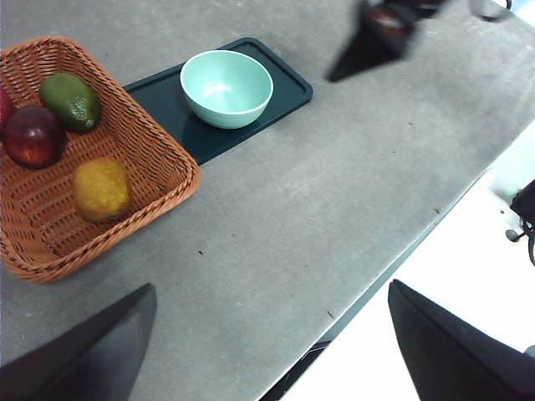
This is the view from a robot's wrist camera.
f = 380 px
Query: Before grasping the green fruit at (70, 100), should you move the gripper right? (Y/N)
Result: N
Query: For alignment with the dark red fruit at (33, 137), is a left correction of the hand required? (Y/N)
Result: Y
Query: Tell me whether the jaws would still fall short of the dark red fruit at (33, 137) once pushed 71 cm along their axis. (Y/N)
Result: N
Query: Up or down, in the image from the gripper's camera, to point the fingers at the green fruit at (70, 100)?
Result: up
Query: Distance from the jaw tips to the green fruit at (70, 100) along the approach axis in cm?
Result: 33.8 cm
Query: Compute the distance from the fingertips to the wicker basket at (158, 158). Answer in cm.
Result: 34.6 cm
